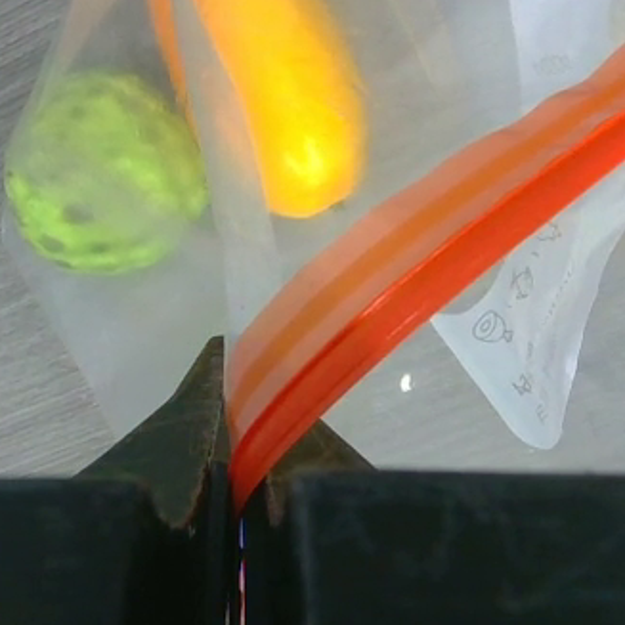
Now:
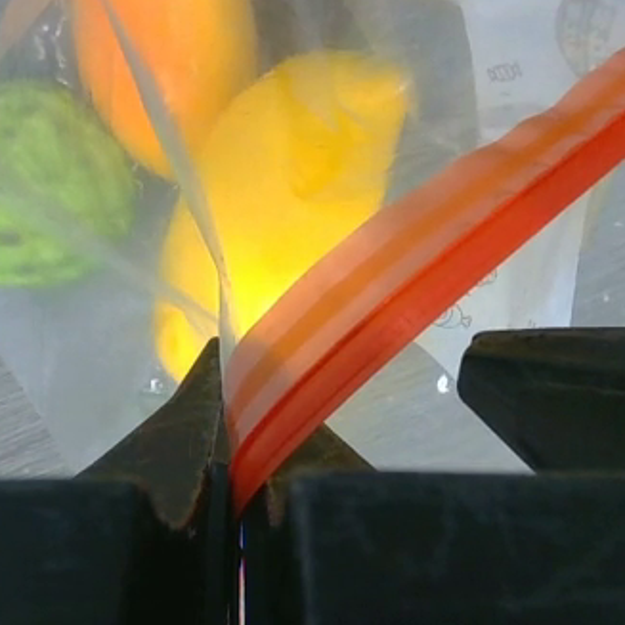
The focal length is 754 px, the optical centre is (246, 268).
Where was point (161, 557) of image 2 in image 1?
on the gripper
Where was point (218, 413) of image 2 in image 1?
on the gripper
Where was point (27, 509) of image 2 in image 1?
on the gripper
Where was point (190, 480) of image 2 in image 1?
on the gripper
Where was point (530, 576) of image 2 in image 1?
on the gripper
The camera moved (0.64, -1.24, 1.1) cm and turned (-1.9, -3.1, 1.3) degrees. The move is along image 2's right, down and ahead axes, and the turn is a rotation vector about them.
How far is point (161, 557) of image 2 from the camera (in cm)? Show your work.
Match in image 1: it moves with the camera, so can't triangulate
Depth ≈ 4.4 cm
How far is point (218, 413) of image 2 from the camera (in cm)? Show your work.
Match in image 1: it moves with the camera, so can't triangulate
Depth ≈ 10.5 cm
